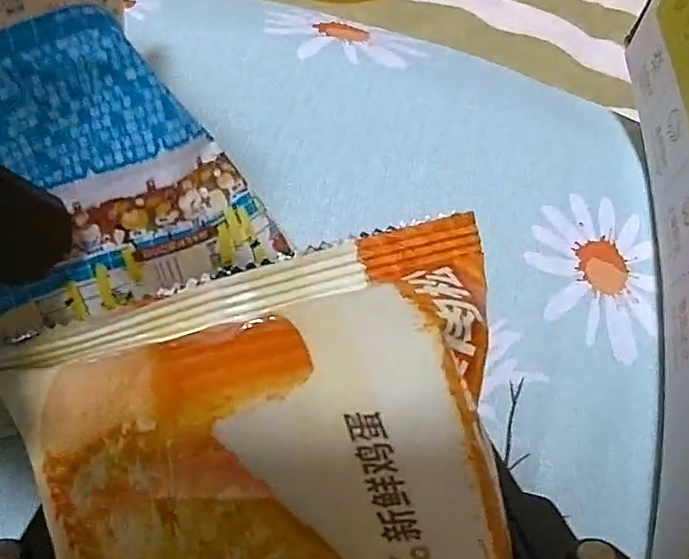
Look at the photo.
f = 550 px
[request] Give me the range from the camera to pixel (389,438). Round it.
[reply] 8 cm
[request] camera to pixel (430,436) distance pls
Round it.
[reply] 8 cm
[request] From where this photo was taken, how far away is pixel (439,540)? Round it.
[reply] 7 cm
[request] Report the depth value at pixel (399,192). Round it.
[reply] 13 cm
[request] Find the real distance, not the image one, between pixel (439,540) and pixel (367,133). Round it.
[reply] 10 cm
